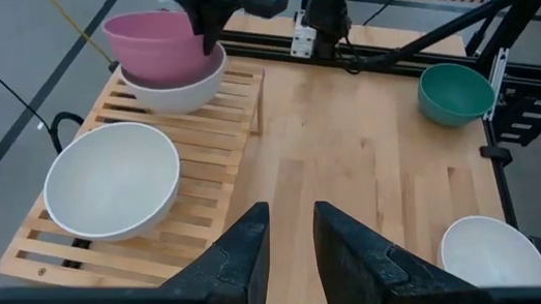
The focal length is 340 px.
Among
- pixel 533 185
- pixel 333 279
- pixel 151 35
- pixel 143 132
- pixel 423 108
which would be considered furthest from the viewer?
pixel 533 185

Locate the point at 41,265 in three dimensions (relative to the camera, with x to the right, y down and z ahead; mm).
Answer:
(-271, 134, 385)

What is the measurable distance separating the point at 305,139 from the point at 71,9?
94.23 inches

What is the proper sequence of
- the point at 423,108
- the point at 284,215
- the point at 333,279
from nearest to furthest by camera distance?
the point at 333,279
the point at 284,215
the point at 423,108

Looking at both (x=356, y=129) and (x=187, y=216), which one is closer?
(x=187, y=216)

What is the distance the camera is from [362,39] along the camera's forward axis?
34.87 inches

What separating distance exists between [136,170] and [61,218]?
0.099 m

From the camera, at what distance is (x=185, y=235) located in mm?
409

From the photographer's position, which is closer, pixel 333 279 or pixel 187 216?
pixel 333 279

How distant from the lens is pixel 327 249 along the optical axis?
86 mm

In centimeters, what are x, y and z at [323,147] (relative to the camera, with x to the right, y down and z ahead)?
(10.8, -1.0, 69.4)

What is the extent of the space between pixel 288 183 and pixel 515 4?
0.576 m

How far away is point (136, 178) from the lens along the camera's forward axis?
0.408 m

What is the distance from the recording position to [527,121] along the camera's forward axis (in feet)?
2.845

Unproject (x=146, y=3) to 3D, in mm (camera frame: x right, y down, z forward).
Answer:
(-886, -1058, 2365)

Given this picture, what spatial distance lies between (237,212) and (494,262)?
433 mm

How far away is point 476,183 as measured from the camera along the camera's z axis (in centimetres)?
65.5

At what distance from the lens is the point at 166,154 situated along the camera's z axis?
0.406m

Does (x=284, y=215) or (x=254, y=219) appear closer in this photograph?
(x=254, y=219)

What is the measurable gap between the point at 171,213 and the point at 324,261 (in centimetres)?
36.7

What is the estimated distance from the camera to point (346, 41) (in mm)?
859

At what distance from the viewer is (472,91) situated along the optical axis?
2.411ft

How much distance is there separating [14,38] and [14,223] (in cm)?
138.8
